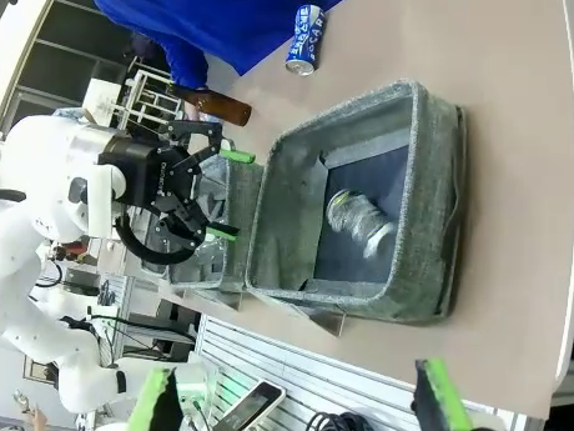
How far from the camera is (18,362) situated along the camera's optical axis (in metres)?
5.277

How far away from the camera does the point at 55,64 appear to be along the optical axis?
5.468 meters

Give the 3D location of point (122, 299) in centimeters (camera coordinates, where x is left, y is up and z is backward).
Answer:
(98.4, -49.1, -253.4)

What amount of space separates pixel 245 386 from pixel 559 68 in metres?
0.900

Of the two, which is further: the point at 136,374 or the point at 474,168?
the point at 136,374

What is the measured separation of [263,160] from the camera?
870mm

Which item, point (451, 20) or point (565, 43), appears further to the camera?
point (451, 20)

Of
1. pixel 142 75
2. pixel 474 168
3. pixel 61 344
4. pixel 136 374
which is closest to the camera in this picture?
pixel 474 168

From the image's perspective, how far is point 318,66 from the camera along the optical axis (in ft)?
2.512

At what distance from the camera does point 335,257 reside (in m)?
0.576

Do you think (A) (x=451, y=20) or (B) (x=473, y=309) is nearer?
(B) (x=473, y=309)

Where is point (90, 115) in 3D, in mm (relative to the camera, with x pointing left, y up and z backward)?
(2049, 1066, -4326)

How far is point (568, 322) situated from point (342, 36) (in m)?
0.585

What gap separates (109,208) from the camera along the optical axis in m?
0.469

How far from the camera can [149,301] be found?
122.08 inches

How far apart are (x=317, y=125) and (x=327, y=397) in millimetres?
459

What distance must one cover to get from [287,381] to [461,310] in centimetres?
53.4

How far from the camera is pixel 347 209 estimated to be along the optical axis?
572 mm

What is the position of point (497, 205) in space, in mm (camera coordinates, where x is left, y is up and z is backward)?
(-196, 11, -388)

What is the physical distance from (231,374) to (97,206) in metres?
0.720

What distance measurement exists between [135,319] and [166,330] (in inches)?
8.86

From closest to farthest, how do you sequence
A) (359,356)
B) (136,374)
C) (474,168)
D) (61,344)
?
(474,168)
(359,356)
(61,344)
(136,374)

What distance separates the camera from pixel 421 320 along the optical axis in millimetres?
432
